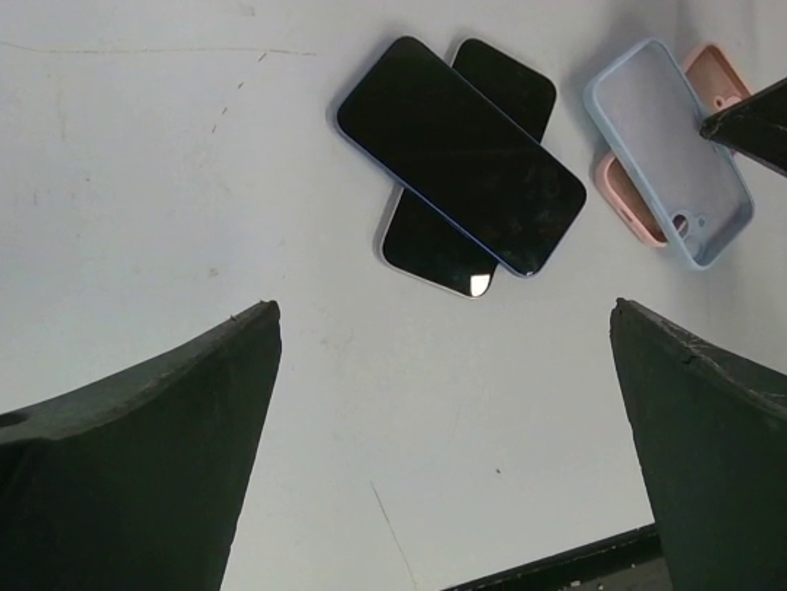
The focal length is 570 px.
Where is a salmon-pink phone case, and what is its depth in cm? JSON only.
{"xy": [719, 86], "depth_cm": 42.5}
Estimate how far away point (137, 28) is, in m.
0.27
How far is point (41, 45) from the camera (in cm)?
25.6
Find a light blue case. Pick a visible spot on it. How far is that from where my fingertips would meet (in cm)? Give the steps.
Where the fingertips would meet: pixel (445, 314), depth ≈ 14.9 cm
Light blue case: pixel (642, 103), depth ≈ 38.0 cm
Ahead = object depth − fingertip depth = 38.0 − 14.9 = 23.1 cm
Right of the fingertips ≈ 13.0 cm
Down from the fingertips ≈ -11.4 cm
Total distance = √(ahead² + right² + down²) = √(23.1² + 13.0² + (-11.4)²) = 28.9 cm
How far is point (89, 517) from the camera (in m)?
0.07
